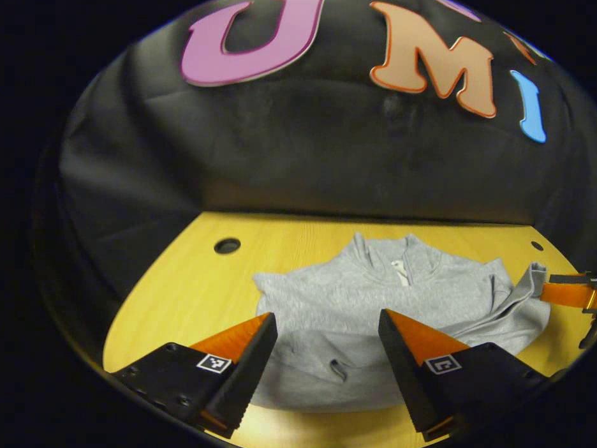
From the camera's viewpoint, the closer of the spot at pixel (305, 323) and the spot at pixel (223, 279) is the spot at pixel (305, 323).
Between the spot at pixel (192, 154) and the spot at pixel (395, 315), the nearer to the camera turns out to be the spot at pixel (395, 315).
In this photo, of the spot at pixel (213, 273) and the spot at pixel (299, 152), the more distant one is the spot at pixel (299, 152).
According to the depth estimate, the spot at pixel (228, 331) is 11.1 cm from the camera.
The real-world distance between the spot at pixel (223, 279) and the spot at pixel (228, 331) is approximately 17.9 cm.
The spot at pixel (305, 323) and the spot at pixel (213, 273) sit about 16.7 cm from each other.
